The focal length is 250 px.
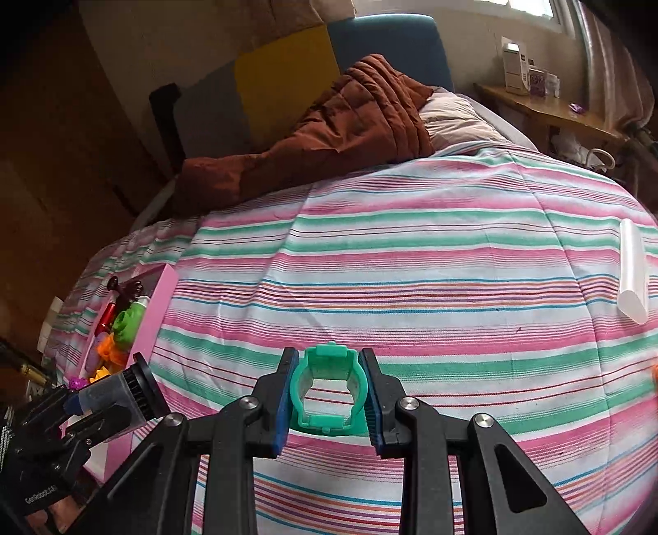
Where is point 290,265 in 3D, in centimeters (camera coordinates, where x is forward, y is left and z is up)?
(27.3, 4.0, 2.4)

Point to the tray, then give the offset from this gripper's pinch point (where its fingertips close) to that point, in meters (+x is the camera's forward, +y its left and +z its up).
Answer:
[162,305], offset (0.145, 0.213, 0.014)

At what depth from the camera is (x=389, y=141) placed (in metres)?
0.338

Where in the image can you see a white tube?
[634, 272]

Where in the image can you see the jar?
(112, 396)

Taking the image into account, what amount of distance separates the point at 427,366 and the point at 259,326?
152 mm

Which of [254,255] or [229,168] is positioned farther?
[229,168]

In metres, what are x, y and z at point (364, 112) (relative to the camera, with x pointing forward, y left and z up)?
(0.350, -0.063, 0.295)

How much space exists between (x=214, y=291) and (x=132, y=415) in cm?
18.8

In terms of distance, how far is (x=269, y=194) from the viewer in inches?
15.37

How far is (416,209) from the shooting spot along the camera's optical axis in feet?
0.899

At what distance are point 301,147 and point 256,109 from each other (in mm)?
622

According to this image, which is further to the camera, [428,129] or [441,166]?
[428,129]

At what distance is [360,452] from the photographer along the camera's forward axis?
0.461 feet

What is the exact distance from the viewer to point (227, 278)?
0.290 m

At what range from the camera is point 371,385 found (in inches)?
3.56

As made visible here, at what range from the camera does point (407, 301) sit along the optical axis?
208mm

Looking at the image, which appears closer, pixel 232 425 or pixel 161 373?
pixel 232 425

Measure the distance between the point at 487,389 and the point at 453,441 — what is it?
0.109 meters

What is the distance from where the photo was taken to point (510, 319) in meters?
0.167
